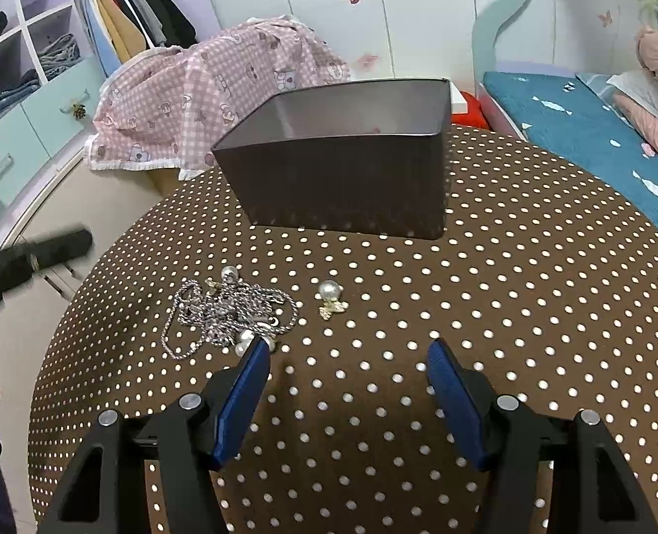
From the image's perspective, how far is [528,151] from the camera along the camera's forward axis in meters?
0.201

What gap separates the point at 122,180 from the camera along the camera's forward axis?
81.3 centimetres

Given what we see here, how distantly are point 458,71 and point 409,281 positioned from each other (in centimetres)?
139.6

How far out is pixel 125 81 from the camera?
0.737m

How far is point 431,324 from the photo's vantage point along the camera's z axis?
0.138 m

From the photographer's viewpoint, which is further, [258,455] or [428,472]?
[258,455]

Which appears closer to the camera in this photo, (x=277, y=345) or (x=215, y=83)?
(x=277, y=345)

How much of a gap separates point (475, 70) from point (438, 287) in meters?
1.393

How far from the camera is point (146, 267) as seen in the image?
0.767 feet

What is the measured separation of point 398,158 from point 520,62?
56.74 inches

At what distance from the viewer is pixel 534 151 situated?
0.658 ft

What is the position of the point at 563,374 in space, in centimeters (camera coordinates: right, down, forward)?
(10.5, 4.9, 10.0)

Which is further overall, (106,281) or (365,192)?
(106,281)

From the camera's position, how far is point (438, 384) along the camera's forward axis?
0.318 feet

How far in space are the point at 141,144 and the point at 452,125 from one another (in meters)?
0.946

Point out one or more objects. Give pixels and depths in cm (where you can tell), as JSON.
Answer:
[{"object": "dark metal box", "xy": [348, 163], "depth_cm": 14.9}, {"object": "pink checked cloth", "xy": [211, 84], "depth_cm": 60.6}, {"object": "loose pearl earring", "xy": [331, 296], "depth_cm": 15.6}, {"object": "teal bed", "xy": [618, 133]}, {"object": "round dotted table", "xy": [545, 315], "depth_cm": 12.1}]

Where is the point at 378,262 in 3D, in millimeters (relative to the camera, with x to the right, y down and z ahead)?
(28, -3, 171)

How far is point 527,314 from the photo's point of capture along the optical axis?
0.411ft
